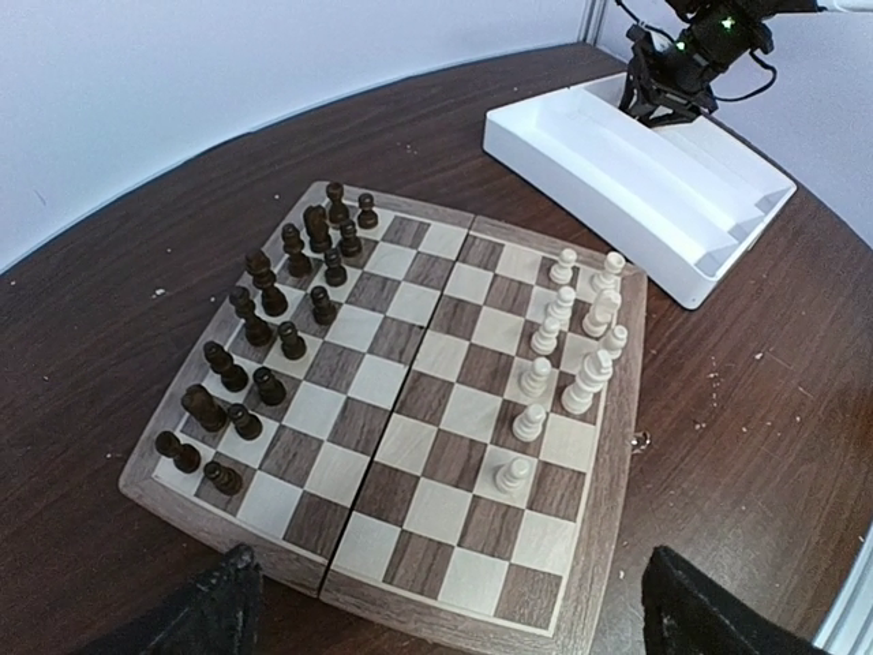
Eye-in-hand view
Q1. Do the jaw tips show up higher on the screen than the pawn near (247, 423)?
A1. no

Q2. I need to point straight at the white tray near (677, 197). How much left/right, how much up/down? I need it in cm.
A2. right: 21.4 cm / up: 5.2 cm

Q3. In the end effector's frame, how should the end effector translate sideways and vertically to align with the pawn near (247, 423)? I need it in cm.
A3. left: 11.7 cm / down: 5.5 cm

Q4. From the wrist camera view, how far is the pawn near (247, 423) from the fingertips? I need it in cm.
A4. 18.8 cm

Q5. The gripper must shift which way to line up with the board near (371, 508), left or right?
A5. left

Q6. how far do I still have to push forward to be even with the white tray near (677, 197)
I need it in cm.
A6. 35.1 cm

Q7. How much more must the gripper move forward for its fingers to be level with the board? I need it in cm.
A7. 11.1 cm

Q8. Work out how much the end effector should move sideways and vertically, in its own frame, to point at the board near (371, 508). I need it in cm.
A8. left: 4.4 cm / down: 8.9 cm

